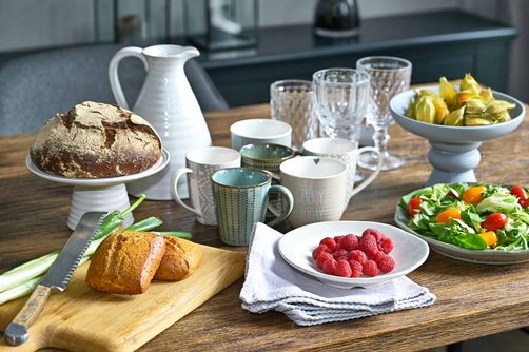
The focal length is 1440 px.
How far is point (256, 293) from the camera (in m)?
1.940
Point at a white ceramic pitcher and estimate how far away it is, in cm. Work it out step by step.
Pixel: (164, 111)
Endpoints: (157, 45), (171, 198)
Size in pixels = √((171 − 157)² + (198 − 45)²) = 154 px
True size ≈ 24.7 cm
Depth = focal length × true size ÷ size in pixels = 1440 × 24.7 ÷ 154 = 231.0 cm
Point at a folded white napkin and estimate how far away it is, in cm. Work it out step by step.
Pixel: (315, 293)
Endpoints: (246, 274), (433, 301)
Size in pixels = √((433 − 246)² + (301 − 274)²) = 189 px
True size ≈ 25.7 cm
Depth = focal length × true size ÷ size in pixels = 1440 × 25.7 ÷ 189 = 195.8 cm
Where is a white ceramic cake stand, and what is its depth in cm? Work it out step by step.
Pixel: (99, 190)
Endpoints: (33, 173), (167, 164)
Size in pixels = √((167 − 33)² + (173 − 164)²) = 134 px
True size ≈ 20.4 cm
Depth = focal length × true size ÷ size in pixels = 1440 × 20.4 ÷ 134 = 219.2 cm
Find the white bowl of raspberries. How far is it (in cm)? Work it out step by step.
Pixel: (353, 252)
Endpoints: (279, 250), (427, 255)
Size in pixels = √((427 − 279)² + (255 − 250)²) = 148 px
True size ≈ 20.7 cm
Depth = focal length × true size ÷ size in pixels = 1440 × 20.7 ÷ 148 = 201.4 cm
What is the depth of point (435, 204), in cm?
216.8
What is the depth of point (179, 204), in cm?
226.9
